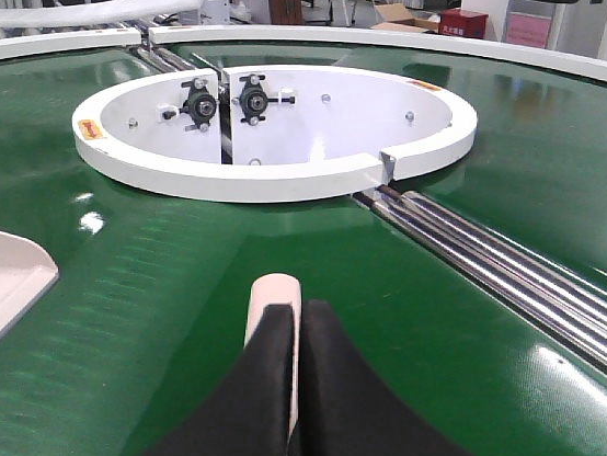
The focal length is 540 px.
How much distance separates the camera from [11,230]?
22.98 inches

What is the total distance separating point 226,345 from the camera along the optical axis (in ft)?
1.432

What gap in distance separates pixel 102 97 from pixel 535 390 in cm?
77.5

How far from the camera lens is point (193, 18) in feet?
6.391

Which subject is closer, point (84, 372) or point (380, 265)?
point (84, 372)

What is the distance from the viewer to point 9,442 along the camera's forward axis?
0.353 metres

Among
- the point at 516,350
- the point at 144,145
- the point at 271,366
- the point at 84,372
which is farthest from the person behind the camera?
the point at 144,145

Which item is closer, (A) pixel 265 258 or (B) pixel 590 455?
(B) pixel 590 455

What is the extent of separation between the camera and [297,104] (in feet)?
3.768

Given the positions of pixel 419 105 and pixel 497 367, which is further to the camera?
pixel 419 105

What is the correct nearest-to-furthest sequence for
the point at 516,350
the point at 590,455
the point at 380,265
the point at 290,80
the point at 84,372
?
the point at 590,455 → the point at 84,372 → the point at 516,350 → the point at 380,265 → the point at 290,80

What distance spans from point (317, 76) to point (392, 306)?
2.482ft

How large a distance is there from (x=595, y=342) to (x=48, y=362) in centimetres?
43.3

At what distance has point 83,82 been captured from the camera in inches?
44.05

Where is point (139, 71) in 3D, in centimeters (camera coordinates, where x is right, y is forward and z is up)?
(-37.4, 122.3, 35.7)

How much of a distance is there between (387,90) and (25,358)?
84.8cm

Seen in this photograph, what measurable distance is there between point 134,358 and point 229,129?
784 mm

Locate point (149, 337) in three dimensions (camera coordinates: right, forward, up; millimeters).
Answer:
(-125, 442, -88)

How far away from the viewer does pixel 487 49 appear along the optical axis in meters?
1.474

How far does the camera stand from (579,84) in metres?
1.226

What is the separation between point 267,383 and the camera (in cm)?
8.5

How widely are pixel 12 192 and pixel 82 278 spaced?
0.760ft

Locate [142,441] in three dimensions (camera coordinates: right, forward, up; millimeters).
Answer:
(-104, 357, -138)
